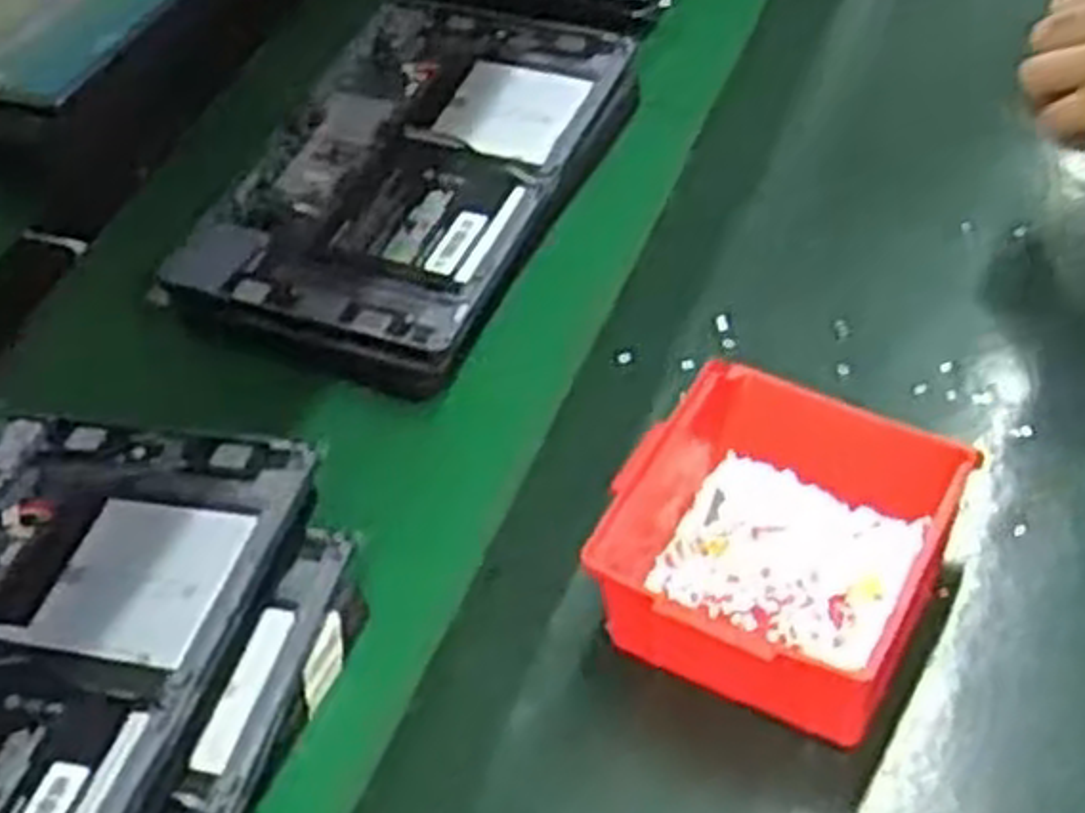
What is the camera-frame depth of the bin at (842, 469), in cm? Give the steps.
Edges: (616, 473), (925, 610)
Real size across the view: about 13.7 cm
Size in pixels = sqrt((925 - 616)^2 + (610 - 473)^2) = 338 px
Focal length: about 1440 px
Distance = focal length * real size / size in pixels = 1440 * 13.7 / 338 = 58.4 cm
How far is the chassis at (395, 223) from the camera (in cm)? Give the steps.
Edges: (158, 289), (635, 43)
Real size across the view: about 29.6 cm
Size in pixels = sqrt((635 - 158)^2 + (289 - 43)^2) = 537 px
Distance = focal length * real size / size in pixels = 1440 * 29.6 / 537 = 79.4 cm
